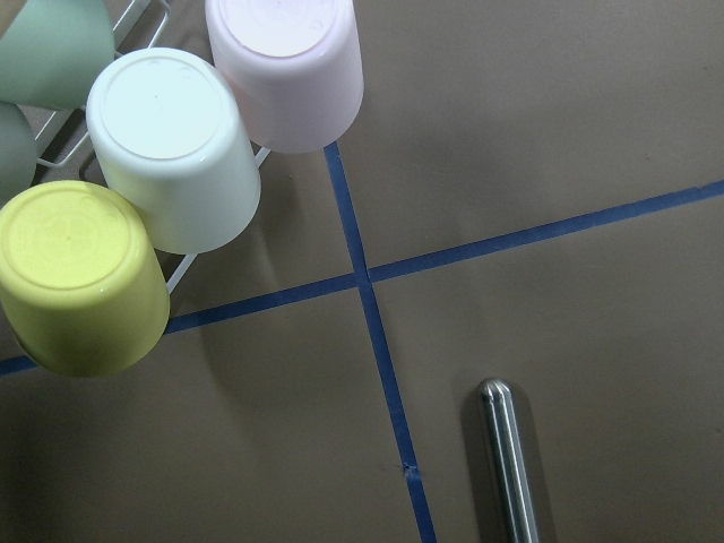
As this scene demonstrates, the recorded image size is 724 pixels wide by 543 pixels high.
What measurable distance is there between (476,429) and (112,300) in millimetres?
244

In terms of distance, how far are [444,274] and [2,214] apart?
0.246 m

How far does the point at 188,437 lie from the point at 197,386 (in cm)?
3.5

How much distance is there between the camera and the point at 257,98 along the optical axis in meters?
0.225

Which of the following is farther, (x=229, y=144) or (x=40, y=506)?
(x=40, y=506)

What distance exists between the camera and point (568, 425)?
1.150 feet

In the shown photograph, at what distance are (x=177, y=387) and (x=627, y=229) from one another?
320 millimetres

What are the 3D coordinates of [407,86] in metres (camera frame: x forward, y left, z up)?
(0.354, -0.030, 0.126)

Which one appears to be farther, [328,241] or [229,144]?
[328,241]

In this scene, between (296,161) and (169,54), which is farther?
(296,161)

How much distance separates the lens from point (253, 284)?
1.161 ft

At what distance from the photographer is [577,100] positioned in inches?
13.87

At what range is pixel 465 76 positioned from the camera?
1.159 feet

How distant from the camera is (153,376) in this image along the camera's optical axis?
1.161 feet

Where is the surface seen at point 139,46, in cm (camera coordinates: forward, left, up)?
(35.4, 15.0, 15.4)

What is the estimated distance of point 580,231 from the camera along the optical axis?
35.2 centimetres

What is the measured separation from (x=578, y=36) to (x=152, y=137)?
0.292 metres

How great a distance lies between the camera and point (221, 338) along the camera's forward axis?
35.4 centimetres

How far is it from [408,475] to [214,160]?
0.809ft

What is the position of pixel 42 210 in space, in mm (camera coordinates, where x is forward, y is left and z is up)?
(207, 126, 25)

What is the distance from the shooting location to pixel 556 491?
350mm
